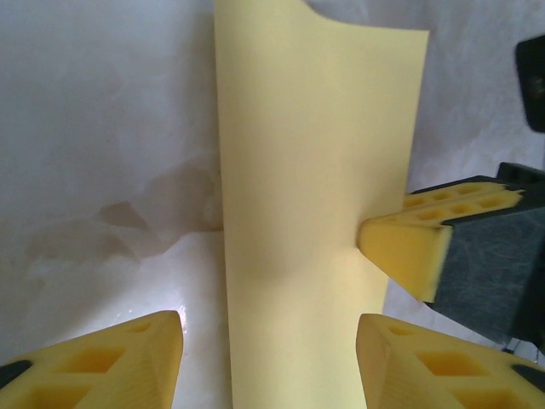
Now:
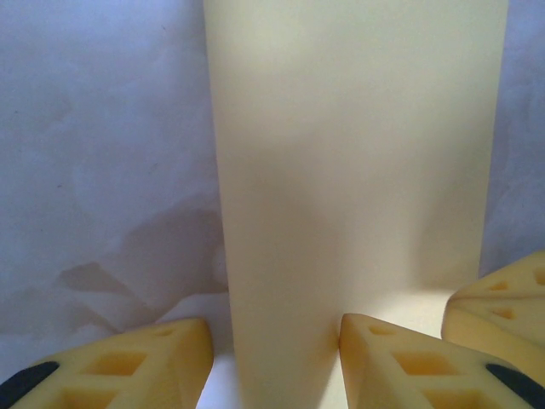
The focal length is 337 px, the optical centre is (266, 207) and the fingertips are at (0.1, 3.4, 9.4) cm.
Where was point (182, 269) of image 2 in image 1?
[185, 212]
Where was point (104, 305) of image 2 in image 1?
[129, 237]
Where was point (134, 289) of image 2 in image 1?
[151, 225]
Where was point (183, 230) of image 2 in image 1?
[187, 182]
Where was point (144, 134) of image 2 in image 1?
[167, 110]
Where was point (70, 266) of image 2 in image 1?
[108, 203]
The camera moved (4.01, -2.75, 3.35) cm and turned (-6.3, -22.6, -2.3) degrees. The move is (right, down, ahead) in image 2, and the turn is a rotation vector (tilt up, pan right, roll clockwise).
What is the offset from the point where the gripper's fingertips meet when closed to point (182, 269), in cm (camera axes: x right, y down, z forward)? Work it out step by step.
Match in image 1: (185, 212)
Lens distortion: small
With the camera's turn undone = (185, 212) rotated by (6.3, 22.6, 2.3) degrees = (321, 174)
Parallax in x = 321 - 182 = 139 px
Pixels from centre = 321 - 266 = 55 px
Depth = (focal length * move right - pixels from centre * move ahead) / parallax = (337 * 4.01 - 55 * 3.35) / 139 = (1351.37 - 184.25) / 139 = 1167.12 / 139 = 8.4 cm
Right of the camera = (x - centre x) * depth / focal length = (182 - 266) * 8.4 / 337 = -2.1 cm
Down from the camera = (y - centre y) * depth / focal length = (269 - 207) * 8.4 / 337 = 1.5 cm
Offset = (right, down, depth) - fingertips = (-2.1, 1.5, 8.4) - (0.1, 3.4, 9.4) = (-2.2, -1.9, -1.0) cm
If I closed now, would that point be between the fingertips? no
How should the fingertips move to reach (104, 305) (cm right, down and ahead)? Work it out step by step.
Match in image 1: (129, 237)
Lens distortion: small
With the camera's turn undone = (129, 237) rotated by (6.3, 22.6, 2.3) degrees = (269, 196)
Parallax in x = 269 - 104 = 165 px
Pixels from centre = 269 - 266 = 3 px
Depth = (focal length * move right - pixels from centre * move ahead) / parallax = (337 * 4.01 - 3 * 3.35) / 165 = (1351.37 - 10.05) / 165 = 1341.32 / 165 = 8.1 cm
Right of the camera = (x - centre x) * depth / focal length = (104 - 266) * 8.1 / 337 = -3.9 cm
Down from the camera = (y - centre y) * depth / focal length = (305 - 207) * 8.1 / 337 = 2.4 cm
Offset = (right, down, depth) - fingertips = (-3.9, 2.4, 8.1) - (0.1, 3.4, 9.4) = (-4.0, -1.0, -1.3) cm
If I closed now, would that point be between the fingertips? maybe
